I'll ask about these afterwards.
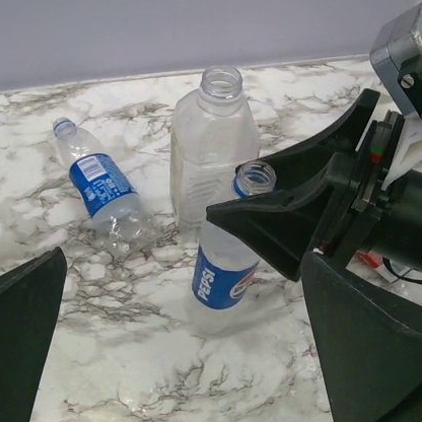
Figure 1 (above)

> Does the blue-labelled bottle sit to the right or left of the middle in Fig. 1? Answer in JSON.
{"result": "left"}
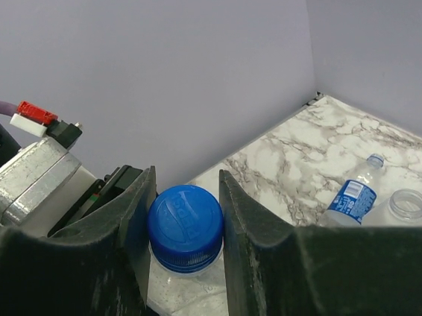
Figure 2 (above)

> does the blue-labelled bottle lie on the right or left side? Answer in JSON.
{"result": "right"}
